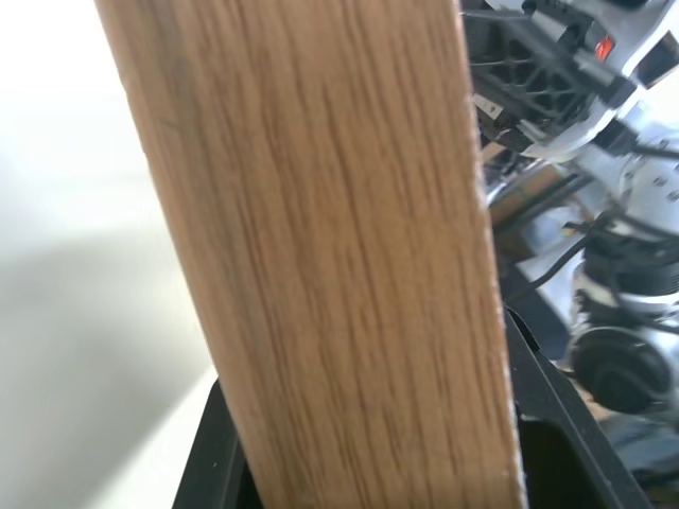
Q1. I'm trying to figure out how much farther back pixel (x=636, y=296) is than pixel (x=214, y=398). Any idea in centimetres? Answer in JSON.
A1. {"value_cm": 20.5}

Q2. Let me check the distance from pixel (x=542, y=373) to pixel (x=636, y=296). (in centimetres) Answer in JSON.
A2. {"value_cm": 26.7}

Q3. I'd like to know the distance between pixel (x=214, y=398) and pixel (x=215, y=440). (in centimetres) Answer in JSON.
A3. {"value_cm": 0.9}

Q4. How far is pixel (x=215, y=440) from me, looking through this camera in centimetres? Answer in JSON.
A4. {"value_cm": 6.5}

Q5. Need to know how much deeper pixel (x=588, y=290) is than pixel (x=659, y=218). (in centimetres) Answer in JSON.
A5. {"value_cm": 5.5}

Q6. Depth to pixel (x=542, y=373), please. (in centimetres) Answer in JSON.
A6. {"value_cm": 6.9}

